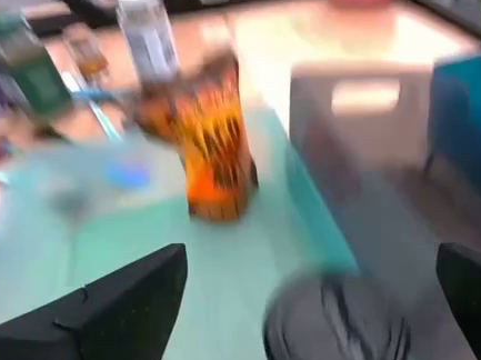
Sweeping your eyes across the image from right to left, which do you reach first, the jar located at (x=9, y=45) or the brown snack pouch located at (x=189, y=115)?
The brown snack pouch
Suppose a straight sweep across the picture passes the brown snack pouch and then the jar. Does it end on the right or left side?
Left
